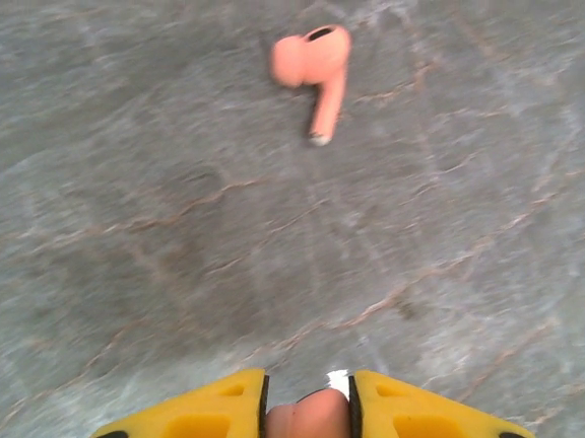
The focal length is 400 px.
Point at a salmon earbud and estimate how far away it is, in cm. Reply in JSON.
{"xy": [313, 58], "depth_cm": 11.0}
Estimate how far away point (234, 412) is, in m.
0.070
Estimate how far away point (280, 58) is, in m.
0.111
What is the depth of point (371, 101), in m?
0.130
